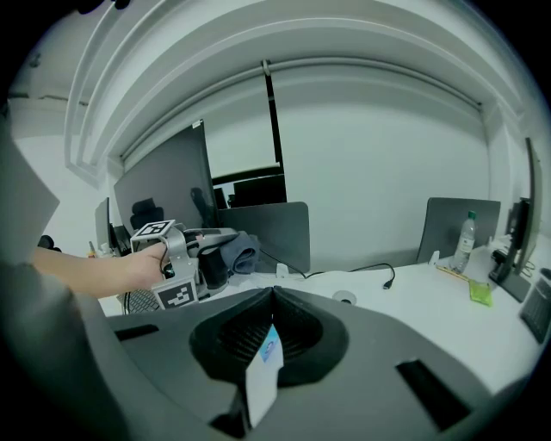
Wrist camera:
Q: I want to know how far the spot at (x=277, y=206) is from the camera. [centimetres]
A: Approx. 37 cm
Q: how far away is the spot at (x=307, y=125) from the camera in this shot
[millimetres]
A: Approx. 527 mm
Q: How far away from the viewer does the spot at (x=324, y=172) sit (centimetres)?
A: Approx. 57 cm
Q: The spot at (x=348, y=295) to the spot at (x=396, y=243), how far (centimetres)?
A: Approx. 53 cm
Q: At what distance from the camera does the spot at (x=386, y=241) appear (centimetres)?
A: Approx. 57 cm
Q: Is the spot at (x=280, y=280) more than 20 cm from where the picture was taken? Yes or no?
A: Yes
